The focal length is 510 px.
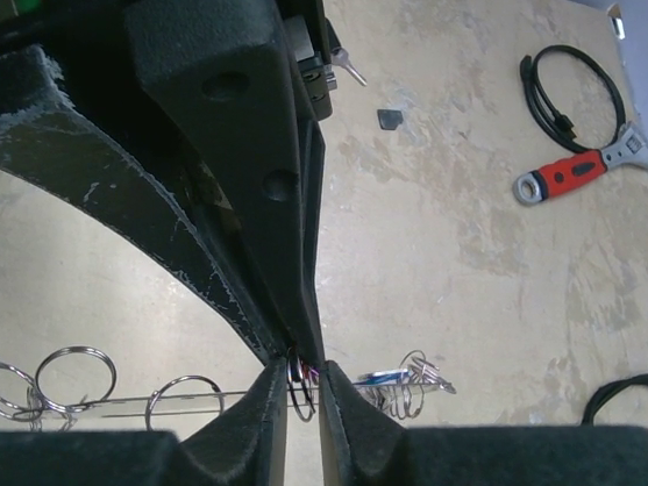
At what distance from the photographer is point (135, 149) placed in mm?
96

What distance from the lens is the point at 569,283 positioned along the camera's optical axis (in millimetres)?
526

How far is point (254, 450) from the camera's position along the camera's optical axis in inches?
2.90

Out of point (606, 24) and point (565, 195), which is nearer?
point (565, 195)

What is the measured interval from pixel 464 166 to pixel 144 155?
46.8cm

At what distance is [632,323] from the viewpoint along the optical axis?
538mm

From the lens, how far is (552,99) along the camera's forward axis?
2.011 feet

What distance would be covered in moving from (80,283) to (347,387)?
31.0 cm

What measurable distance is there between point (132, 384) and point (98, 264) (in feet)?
0.303

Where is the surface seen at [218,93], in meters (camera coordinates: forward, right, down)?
(0.081, -0.017, -0.024)

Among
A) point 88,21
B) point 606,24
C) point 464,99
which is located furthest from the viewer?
point 606,24

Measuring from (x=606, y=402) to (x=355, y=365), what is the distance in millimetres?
267

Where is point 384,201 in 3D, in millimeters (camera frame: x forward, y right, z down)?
(478, 56, -38)

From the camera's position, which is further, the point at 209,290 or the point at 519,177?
the point at 519,177

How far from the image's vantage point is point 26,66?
75 millimetres

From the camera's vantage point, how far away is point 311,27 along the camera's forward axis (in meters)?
0.130

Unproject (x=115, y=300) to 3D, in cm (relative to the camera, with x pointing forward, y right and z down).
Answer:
(36.7, -15.4, 4.2)

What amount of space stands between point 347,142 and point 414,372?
0.222 metres

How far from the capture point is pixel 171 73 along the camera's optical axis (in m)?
0.074

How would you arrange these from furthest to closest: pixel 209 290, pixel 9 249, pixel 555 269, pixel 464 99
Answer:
pixel 464 99
pixel 555 269
pixel 9 249
pixel 209 290

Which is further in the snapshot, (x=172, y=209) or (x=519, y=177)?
(x=519, y=177)

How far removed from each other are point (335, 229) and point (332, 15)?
9.44 inches

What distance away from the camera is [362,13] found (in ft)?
1.808
